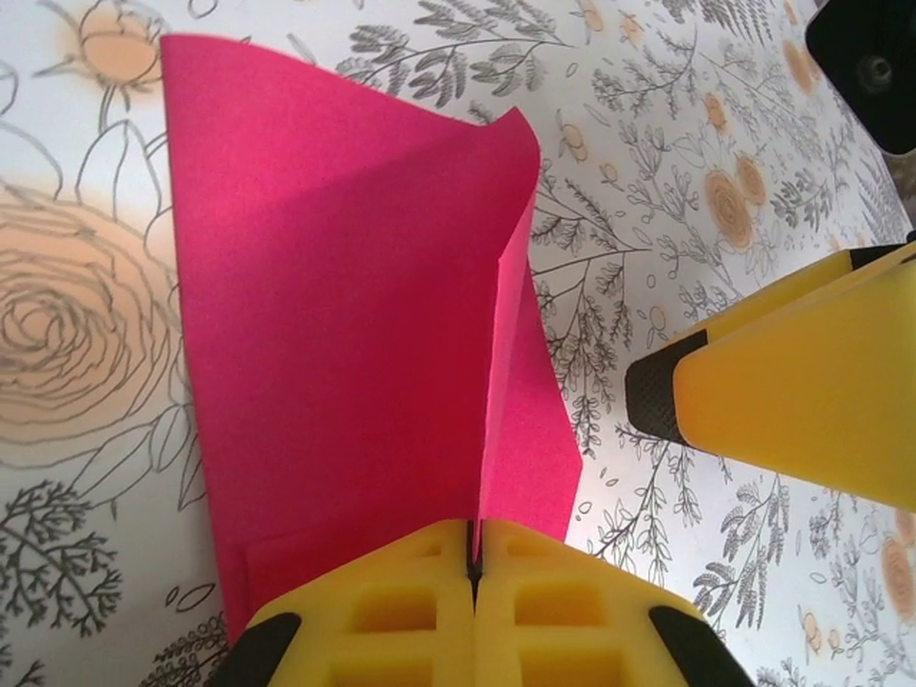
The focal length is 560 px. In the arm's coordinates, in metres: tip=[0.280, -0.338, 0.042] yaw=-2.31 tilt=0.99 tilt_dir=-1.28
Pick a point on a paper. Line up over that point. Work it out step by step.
Paper: pixel (377, 397)
Going straight down, the gripper lands at: (394, 549)
Gap right in the picture ≈ -0.007 m
Gap up in the picture ≈ 0.030 m
Picture right, in the arm's axes = (cos(yaw), sin(yaw)) = (cos(-2.31), sin(-2.31)) = (-0.674, -0.739)
Picture up, in the arm's axes = (-sin(yaw), cos(yaw)) = (0.739, -0.674)
Move = gap right · picture right + gap up · picture up = -0.007 · (-0.674, -0.739) + 0.030 · (0.739, -0.674) = (0.027, -0.015) m
New position = tip + move = (0.280, -0.338) + (0.027, -0.015) = (0.307, -0.353) m
Length of the move = √(0.027² + (-0.015)²) = 0.031 m
Lined up before the move (within 0.02 m)? 0.031 ≥ 0.02, so no
